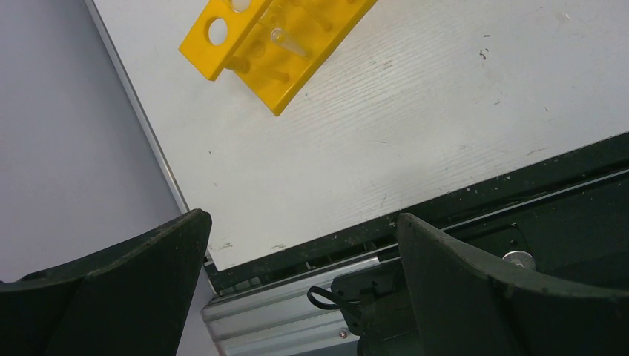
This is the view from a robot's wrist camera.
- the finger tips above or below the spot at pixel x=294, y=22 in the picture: Below.
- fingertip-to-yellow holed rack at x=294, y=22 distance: 9.5 inches.
